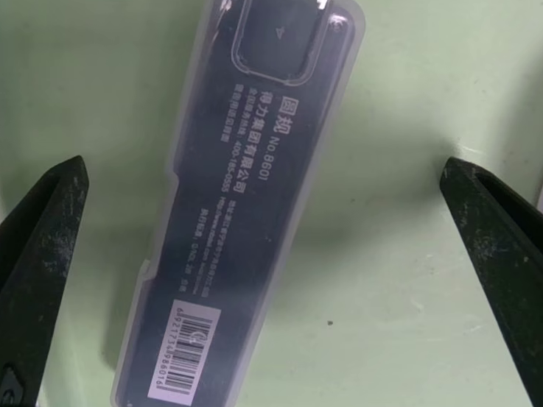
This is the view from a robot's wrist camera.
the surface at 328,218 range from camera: 5.3 inches
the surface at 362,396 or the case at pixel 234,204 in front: The case at pixel 234,204
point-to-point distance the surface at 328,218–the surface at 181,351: 2.2 inches
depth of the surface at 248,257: 5.0 inches
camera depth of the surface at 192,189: 4.7 inches
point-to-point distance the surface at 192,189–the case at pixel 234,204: 0.4 inches
